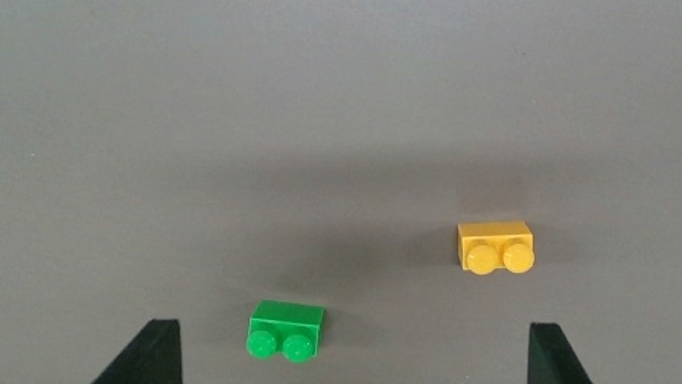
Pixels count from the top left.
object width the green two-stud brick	43 mm
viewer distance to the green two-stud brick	527 mm
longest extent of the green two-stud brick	62 mm
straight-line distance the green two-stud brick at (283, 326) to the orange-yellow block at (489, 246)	197 mm
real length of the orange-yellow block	64 mm
